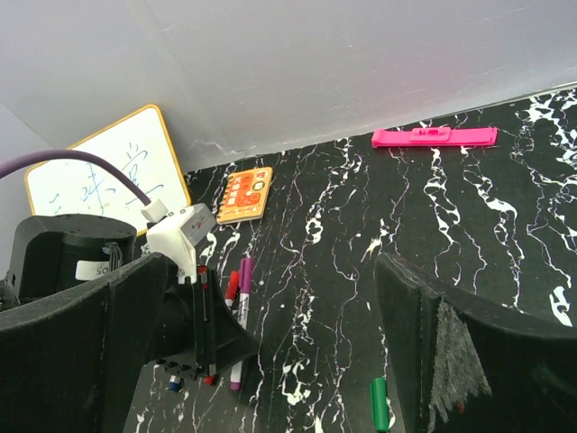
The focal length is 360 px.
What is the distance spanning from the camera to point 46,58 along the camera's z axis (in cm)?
58.7

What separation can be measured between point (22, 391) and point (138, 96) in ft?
2.096

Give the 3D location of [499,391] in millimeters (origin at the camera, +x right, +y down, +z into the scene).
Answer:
(39, 32, 65)

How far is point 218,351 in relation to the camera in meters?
0.338

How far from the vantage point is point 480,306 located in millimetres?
87

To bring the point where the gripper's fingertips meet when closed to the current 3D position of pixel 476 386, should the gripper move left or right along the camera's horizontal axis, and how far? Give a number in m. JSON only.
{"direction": "right", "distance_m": 0.047}

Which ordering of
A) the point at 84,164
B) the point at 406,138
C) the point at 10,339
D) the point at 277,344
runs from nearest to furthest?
the point at 10,339
the point at 277,344
the point at 406,138
the point at 84,164

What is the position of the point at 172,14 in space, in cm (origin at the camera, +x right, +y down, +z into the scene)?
(-16.4, -28.7, 49.3)

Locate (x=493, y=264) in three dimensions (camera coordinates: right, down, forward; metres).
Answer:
(0.202, 0.044, 0.347)

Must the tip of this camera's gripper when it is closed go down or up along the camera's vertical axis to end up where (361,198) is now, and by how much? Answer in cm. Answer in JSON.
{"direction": "up", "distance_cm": 4.6}

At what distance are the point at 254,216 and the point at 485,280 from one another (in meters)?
0.310

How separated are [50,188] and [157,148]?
224mm

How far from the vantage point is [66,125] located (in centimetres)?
70.0

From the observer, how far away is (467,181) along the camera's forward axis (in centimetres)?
42.0

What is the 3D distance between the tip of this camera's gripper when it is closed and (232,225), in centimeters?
40.3

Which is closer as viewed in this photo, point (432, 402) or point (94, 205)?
point (432, 402)

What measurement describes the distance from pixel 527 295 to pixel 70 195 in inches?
27.21

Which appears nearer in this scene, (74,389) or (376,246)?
(74,389)

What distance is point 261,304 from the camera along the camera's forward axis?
1.418 feet

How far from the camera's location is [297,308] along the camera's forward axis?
40.7cm

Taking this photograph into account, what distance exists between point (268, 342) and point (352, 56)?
391 mm

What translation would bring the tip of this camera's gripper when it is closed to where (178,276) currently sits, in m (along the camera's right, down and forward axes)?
(-0.091, 0.034, 0.167)

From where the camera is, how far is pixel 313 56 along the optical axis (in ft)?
1.640

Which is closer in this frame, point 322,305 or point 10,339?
point 10,339

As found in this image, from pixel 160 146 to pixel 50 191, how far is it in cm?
23.0

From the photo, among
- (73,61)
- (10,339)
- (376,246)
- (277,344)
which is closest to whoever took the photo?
(10,339)

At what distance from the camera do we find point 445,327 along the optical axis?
8.5 centimetres
